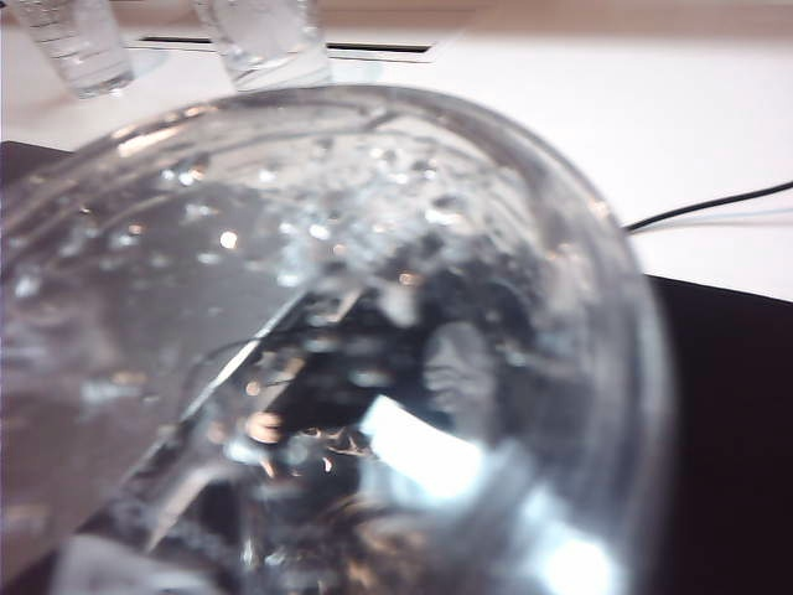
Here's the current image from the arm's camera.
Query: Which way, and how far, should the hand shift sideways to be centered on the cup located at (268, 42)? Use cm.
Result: 8.1 left
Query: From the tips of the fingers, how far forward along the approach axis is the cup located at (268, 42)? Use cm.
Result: 31.6
